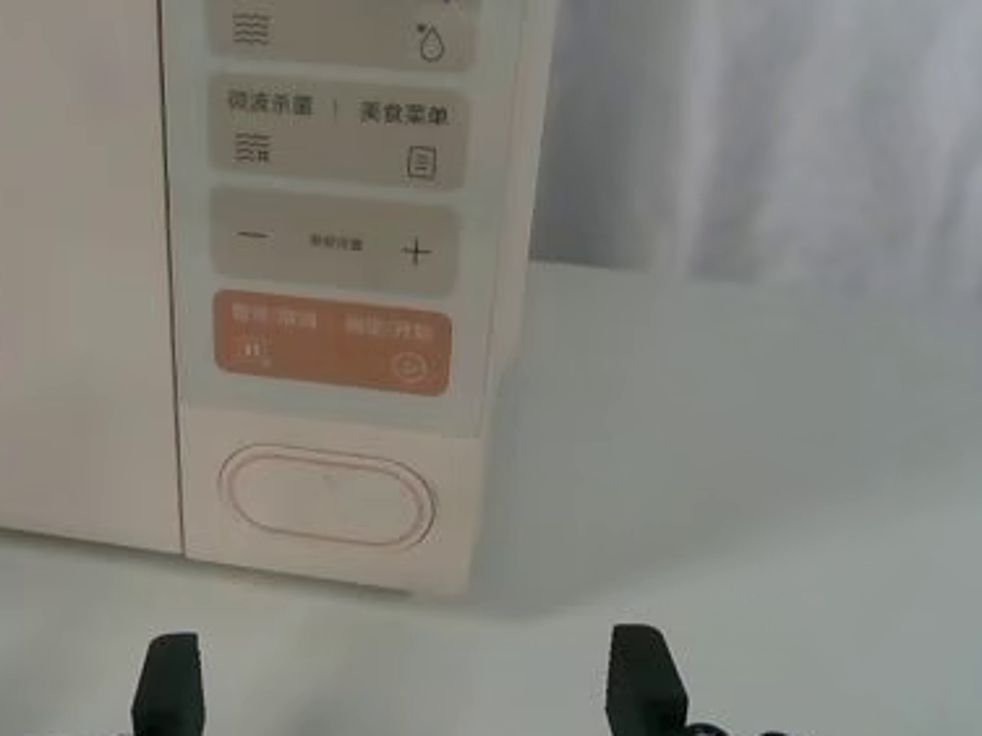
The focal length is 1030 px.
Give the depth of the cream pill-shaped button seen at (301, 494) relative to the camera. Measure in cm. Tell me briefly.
The distance from the camera to the cream pill-shaped button seen at (301, 494) is 27.5 centimetres.
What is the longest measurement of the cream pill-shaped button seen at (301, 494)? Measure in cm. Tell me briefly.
End to end, the cream pill-shaped button seen at (301, 494) spans about 5.6 centimetres.
